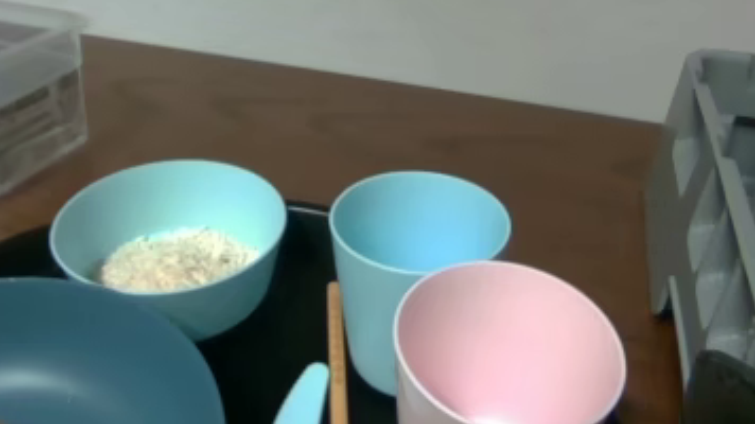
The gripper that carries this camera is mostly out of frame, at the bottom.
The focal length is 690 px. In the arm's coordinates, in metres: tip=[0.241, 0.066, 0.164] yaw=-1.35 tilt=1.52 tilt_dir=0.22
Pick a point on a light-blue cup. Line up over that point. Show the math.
Light-blue cup: pixel (416, 221)
Where the gripper would land: below the picture
Gap right in the picture ≈ 0.035 m
Gap up in the picture ≈ 0.208 m
Picture right, in the arm's axes = (cos(yaw), sin(yaw)) = (cos(-1.35), sin(-1.35)) = (0.219, -0.976)
Picture up, in the arm's axes = (-sin(yaw), cos(yaw)) = (0.976, 0.219)
Move = gap right × picture right + gap up × picture up = 0.035 × (0.219, -0.976) + 0.208 × (0.976, 0.219) = (0.211, 0.011) m
Target = tip + move = (0.241, 0.066) + (0.211, 0.011) = (0.452, 0.077) m
Distance to move = √(0.211² + 0.011²) = 0.211 m
Lined up before the move (within 0.02 m)? 0.211 ≥ 0.02, so no
